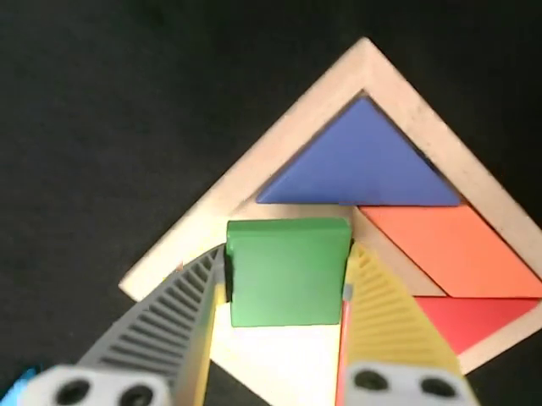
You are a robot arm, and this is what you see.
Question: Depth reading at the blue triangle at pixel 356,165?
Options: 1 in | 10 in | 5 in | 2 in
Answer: 5 in

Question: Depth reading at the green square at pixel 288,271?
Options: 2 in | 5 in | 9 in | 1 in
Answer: 5 in

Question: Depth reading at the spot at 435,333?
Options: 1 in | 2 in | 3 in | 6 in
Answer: 3 in

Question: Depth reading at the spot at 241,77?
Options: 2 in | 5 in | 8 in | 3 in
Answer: 5 in

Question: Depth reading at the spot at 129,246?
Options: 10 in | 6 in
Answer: 6 in

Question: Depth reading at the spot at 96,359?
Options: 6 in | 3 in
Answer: 3 in

